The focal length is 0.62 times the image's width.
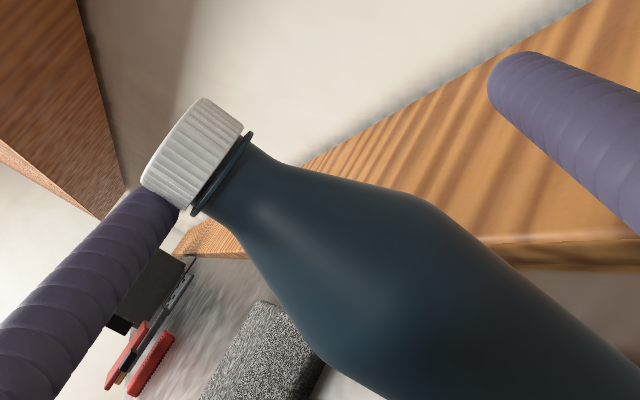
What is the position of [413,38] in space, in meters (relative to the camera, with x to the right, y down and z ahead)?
(0.124, -0.213, 0.530)

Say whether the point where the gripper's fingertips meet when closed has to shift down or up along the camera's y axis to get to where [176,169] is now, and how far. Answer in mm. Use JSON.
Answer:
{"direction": "up", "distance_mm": 18}

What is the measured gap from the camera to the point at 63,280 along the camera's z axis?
8.7 cm

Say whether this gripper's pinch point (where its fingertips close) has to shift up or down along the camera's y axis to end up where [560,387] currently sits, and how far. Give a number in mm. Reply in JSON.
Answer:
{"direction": "down", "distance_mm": 53}

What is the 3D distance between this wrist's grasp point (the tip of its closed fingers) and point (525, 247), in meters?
0.177

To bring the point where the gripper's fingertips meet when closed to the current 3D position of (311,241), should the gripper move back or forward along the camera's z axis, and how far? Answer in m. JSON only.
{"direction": "back", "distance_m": 0.020}

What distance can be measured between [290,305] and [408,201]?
52 mm

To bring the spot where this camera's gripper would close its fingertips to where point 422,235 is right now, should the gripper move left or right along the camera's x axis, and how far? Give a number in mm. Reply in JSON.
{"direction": "right", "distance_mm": 20}

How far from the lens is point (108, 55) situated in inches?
43.48

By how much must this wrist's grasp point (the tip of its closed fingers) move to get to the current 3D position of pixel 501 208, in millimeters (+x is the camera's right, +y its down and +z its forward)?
(122, -3, 154)

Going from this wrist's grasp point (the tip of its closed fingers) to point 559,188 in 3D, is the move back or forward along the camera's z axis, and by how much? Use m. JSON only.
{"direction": "forward", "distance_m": 0.119}

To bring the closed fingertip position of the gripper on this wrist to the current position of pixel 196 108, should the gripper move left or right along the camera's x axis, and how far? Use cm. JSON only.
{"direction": "left", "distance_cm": 4.8}

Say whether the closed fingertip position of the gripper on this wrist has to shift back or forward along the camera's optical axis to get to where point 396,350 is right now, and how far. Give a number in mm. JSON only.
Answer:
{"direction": "back", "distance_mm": 21}

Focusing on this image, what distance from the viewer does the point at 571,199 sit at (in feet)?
0.808

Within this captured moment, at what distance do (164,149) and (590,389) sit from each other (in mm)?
161

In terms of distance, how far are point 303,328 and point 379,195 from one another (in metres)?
0.050

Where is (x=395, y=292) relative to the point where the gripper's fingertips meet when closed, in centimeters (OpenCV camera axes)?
(1.0, 1.7, -2.4)

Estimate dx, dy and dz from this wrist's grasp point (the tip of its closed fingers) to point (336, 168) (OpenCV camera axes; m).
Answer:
(0.018, -0.067, 0.590)

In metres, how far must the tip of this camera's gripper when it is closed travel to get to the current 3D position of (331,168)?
0.623

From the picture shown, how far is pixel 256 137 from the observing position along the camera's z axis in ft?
3.535
